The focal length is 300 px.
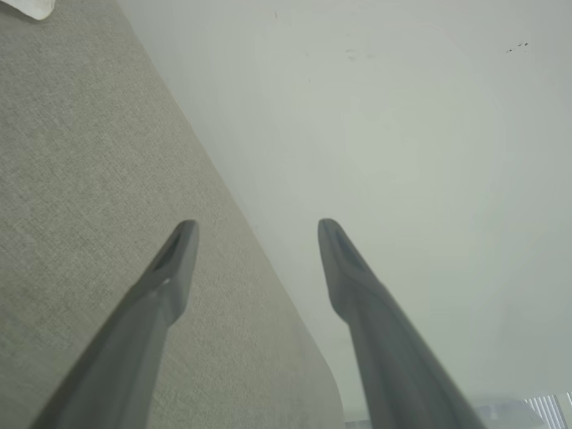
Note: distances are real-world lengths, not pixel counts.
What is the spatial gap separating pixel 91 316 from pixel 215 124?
1.536ft

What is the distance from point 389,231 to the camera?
710 millimetres

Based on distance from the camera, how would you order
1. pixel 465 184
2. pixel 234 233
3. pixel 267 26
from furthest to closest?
pixel 465 184 → pixel 267 26 → pixel 234 233

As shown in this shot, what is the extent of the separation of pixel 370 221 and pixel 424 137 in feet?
0.694

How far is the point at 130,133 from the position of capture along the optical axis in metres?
0.268

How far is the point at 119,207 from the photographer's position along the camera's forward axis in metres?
0.226

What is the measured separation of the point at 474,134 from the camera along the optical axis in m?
0.590

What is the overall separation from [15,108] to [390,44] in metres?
0.531

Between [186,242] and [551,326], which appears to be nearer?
[186,242]

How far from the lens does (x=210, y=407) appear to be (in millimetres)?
255

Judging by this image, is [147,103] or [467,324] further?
[467,324]

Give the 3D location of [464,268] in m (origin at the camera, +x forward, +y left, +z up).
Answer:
(0.766, -0.439, -0.135)

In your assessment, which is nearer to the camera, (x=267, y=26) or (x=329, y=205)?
(x=267, y=26)

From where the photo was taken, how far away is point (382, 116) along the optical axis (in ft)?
1.875

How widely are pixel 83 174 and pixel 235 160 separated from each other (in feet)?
1.399

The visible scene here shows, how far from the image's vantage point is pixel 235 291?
14.11 inches

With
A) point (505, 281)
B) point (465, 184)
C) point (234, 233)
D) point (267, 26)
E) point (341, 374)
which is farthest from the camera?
point (341, 374)

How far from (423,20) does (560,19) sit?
9.09 inches

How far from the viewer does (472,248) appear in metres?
0.733

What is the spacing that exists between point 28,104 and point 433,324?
3.227 ft

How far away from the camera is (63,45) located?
22.2 cm

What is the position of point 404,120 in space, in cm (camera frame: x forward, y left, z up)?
(57.6, -22.2, 17.8)

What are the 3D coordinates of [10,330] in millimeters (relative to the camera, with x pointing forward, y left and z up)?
(139, 137, -58)
